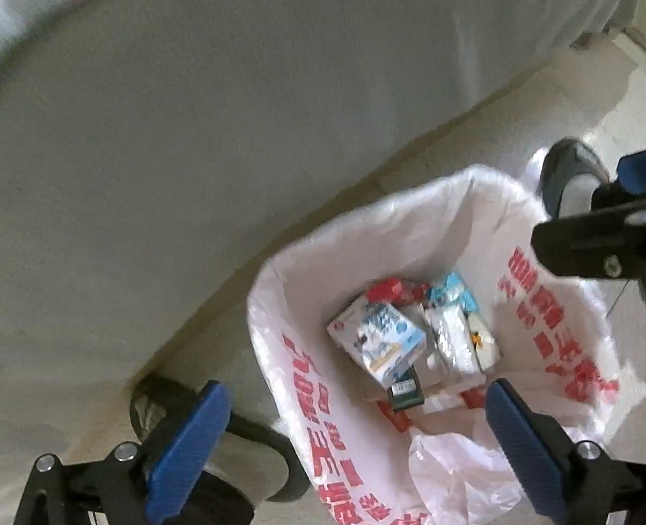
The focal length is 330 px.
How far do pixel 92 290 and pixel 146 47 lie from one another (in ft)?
0.381

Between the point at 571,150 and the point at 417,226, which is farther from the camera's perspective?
the point at 571,150

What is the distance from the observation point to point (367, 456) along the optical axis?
24.5 cm

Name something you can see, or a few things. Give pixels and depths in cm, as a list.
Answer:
- red lollipop wrapper [393, 290]: 31.1 cm
- blue-and-white milk carton [377, 341]: 31.0 cm
- white plastic trash bag [302, 376]: 22.4 cm

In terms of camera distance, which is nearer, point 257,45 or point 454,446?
point 257,45

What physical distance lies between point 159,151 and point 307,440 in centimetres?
17.5

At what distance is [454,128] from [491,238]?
12.42 inches

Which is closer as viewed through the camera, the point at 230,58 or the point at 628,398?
the point at 230,58

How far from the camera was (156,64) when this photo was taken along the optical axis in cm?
8.2

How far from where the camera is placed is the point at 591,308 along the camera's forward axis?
17.2cm

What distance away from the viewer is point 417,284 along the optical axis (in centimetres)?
35.5

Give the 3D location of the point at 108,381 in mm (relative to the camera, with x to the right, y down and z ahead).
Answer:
(-170, 87, 205)

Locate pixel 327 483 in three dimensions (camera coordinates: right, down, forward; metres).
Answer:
(0.000, 0.134, 0.168)

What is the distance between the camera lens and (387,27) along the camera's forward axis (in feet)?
0.440

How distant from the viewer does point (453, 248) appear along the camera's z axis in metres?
0.294

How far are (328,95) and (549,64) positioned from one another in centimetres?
73.6

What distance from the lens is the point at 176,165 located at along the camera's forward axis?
0.127 m

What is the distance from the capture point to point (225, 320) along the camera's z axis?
0.439 m
